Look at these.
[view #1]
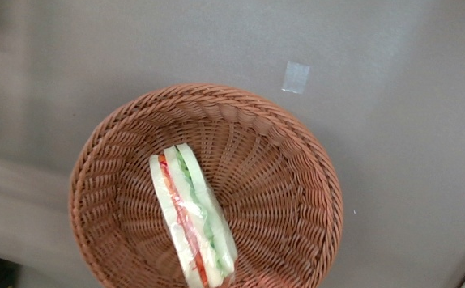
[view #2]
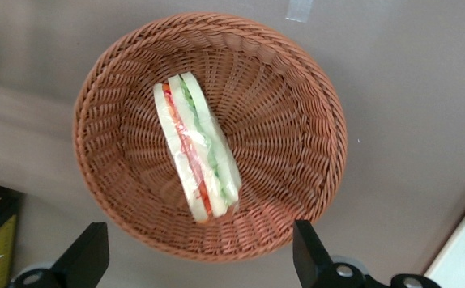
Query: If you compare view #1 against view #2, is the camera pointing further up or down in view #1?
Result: Up.
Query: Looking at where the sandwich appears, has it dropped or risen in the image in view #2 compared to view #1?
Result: Risen.
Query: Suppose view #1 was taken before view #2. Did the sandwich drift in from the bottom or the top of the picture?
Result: The bottom.
